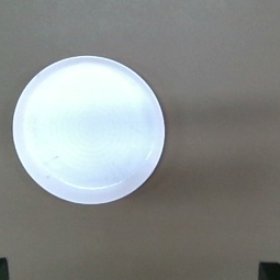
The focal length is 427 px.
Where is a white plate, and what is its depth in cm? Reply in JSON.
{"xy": [90, 131], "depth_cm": 53.1}
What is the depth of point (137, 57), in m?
0.52
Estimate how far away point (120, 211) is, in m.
0.56
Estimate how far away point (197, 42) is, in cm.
51.8
